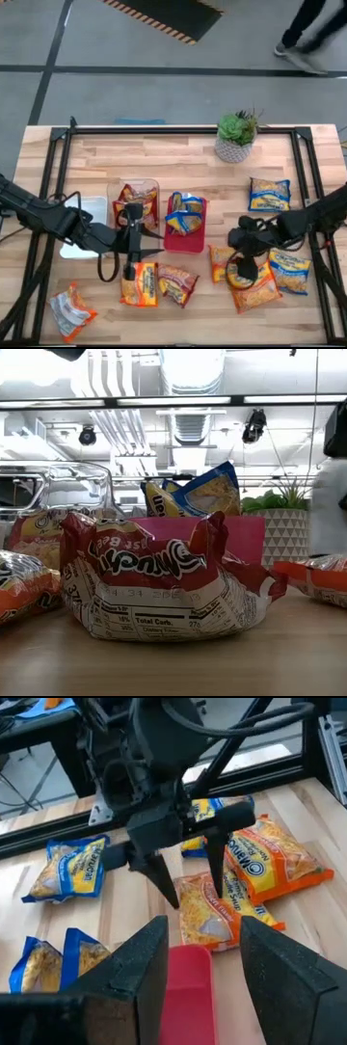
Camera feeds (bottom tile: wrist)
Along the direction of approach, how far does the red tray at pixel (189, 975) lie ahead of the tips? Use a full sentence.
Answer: Along where the gripper points, the separation between its tips and the red tray at pixel (189, 975) is 0.174 metres.
